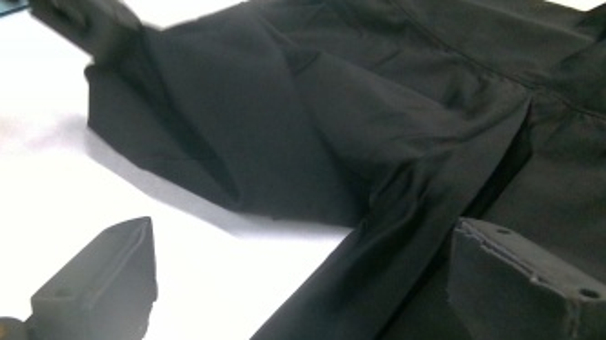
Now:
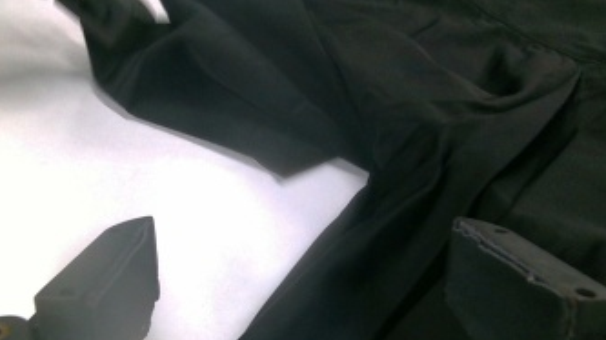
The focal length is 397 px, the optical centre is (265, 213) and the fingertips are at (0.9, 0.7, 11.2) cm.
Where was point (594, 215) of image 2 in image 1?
[549, 232]
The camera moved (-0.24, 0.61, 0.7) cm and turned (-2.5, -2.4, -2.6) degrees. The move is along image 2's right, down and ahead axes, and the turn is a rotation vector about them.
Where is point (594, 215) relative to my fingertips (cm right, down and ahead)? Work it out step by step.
Same point in image 1: (549, 232)
Lens distortion: small
Corrected for the turn = (549, 232) rotated by (2.5, 2.4, 2.6) degrees = (574, 229)
Disparity in x = 574 - 594 = -20 px
Pixels from centre = 574 - 265 = 309 px
Depth = (focal length × move right - pixels from centre × move ahead) / disparity = (397 × (-0.24) - 309 × 0.7) / (-20) = (-95.28 - 216.3) / (-20) = -311.58 / (-20) = 15.6 cm
Right of the camera ≈ 13.1 cm
Down from the camera ≈ 0.1 cm
From the fingertips = (right, down, depth) - fingertips = (13.1, 0.1, 15.6) - (0.9, 0.7, 11.2) = (12.2, -0.6, 4.4) cm
Is that point where the fingertips would close? no
